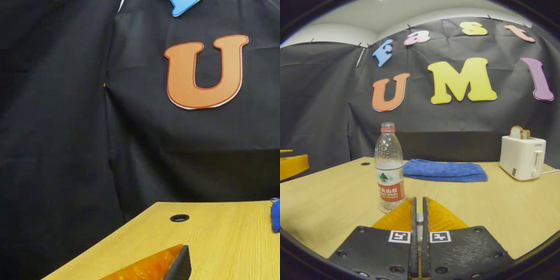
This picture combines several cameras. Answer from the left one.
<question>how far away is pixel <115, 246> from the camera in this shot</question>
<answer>Around 0.436 m</answer>
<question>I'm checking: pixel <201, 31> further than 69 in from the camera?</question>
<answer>No</answer>
